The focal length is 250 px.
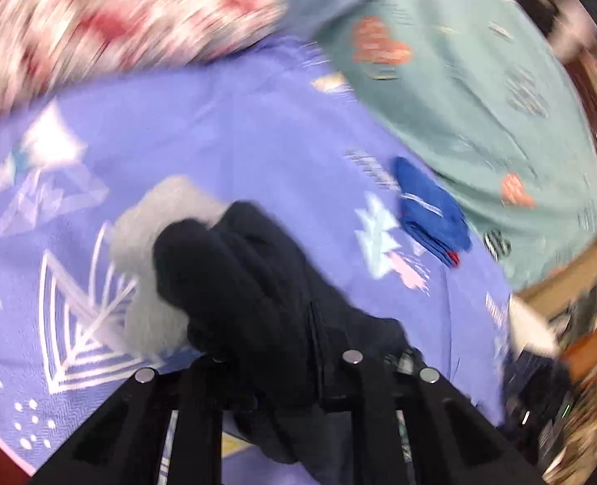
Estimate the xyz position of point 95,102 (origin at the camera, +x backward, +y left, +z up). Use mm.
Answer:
(-179, 219, 155)

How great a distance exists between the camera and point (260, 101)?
1.186ft

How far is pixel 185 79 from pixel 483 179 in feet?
2.49

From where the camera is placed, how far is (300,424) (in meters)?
0.08

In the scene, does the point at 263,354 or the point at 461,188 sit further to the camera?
the point at 461,188

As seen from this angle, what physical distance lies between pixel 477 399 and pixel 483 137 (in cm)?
63.2

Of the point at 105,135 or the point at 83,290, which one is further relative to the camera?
the point at 105,135

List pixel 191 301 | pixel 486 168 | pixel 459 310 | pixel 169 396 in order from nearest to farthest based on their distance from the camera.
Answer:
pixel 169 396 < pixel 191 301 < pixel 459 310 < pixel 486 168

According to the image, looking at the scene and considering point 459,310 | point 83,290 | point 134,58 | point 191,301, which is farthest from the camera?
point 459,310

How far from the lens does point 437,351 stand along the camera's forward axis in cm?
31.9

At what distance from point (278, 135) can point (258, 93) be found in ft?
0.35

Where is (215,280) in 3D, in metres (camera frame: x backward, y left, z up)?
(-0.085, 0.029, -0.013)

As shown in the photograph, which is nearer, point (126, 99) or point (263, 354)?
point (263, 354)

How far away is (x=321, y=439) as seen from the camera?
0.272 ft

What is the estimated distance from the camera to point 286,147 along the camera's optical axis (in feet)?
1.11

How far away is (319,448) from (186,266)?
0.09 metres

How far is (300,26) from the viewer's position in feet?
1.42

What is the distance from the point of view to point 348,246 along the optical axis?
31.0cm

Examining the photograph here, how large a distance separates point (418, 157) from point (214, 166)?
0.57m

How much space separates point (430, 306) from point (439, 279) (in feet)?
0.30

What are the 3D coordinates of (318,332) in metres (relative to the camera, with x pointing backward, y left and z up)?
(-0.094, -0.008, -0.035)

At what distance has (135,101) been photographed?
219 mm

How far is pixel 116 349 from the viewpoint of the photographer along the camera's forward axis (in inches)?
4.36
